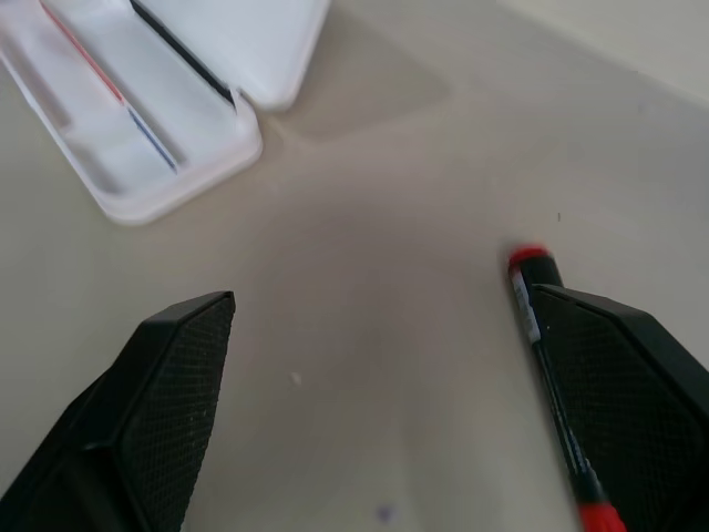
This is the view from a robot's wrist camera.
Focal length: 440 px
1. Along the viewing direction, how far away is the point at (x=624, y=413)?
Around 6.9 cm.
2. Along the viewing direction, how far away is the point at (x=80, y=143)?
Around 24.0 cm.
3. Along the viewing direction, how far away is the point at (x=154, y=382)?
Around 6.3 cm.
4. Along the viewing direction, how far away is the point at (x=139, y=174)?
Around 22.8 cm.
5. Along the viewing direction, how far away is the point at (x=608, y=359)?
Around 7.3 cm.
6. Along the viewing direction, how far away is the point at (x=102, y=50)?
Around 28.2 cm.
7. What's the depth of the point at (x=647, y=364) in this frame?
It's 6.5 cm away.
